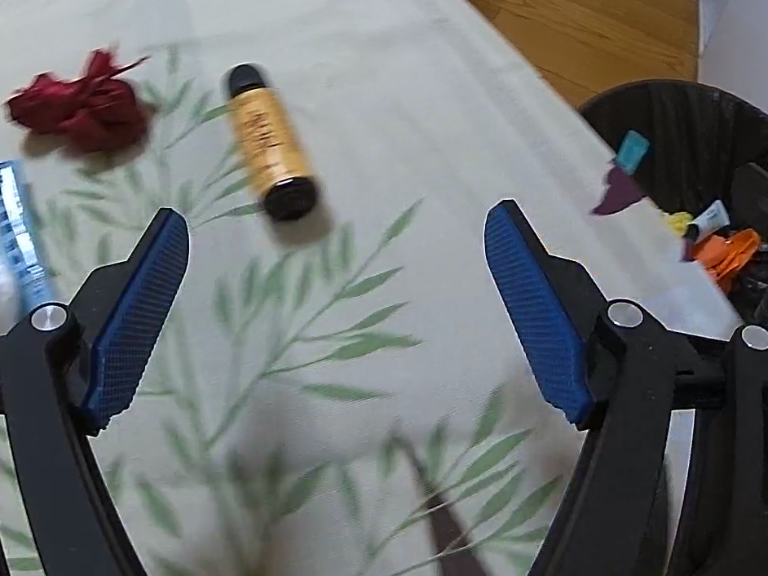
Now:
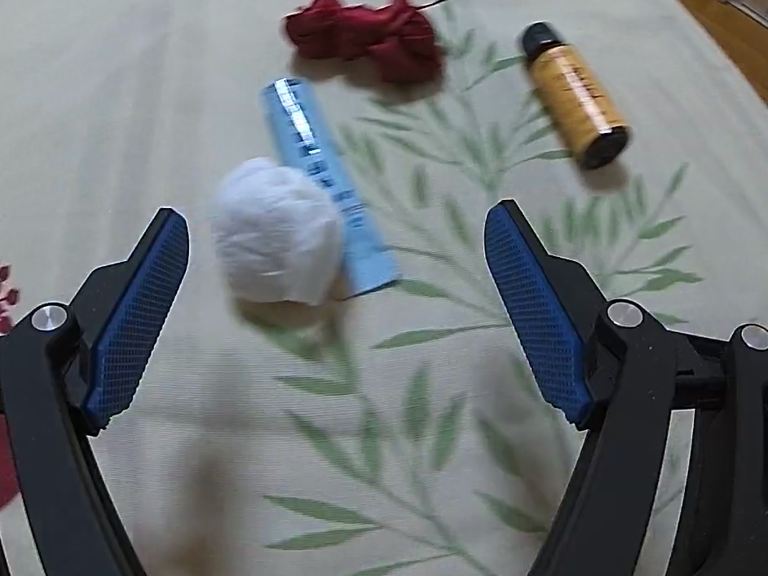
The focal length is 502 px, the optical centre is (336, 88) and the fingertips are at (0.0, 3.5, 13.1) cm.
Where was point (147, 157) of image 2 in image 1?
out of view
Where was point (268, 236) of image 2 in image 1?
out of view
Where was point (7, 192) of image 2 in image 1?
out of view
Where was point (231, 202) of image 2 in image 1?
out of view
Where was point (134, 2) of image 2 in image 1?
out of view
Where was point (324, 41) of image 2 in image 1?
[33, 120]
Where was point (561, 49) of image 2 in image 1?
[251, 93]
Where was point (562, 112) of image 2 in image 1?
[251, 163]
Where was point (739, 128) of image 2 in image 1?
[516, 141]
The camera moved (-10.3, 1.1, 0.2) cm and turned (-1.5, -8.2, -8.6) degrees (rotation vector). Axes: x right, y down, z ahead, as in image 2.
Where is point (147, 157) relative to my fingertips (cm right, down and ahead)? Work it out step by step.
In image 1: out of view, so can't triangulate
Depth by eye ≈ 18.8 cm
Right of the camera ≈ -7.5 cm
Down from the camera ≈ 2.7 cm
Offset = (right, down, depth) - fingertips = (-7.5, 2.7, 18.8) - (0.0, 3.5, 13.1) = (-7.5, -0.8, 5.7) cm
Between the fingers? no
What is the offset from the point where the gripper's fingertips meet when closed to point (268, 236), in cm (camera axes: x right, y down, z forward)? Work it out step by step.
In image 1: out of view, so can't triangulate
Depth by eye ≈ 13.1 cm
Right of the camera = (x - centre x) × depth / focal length = (268 - 336) × 13.1 / 502 = -1.8 cm
Down from the camera = (y - centre y) × depth / focal length = (236 - 88) × 13.1 / 502 = 3.9 cm
Offset = (right, down, depth) - fingertips = (-1.8, 3.9, 13.1) - (0.0, 3.5, 13.1) = (-1.8, 0.4, 0.0) cm
Between the fingers? yes
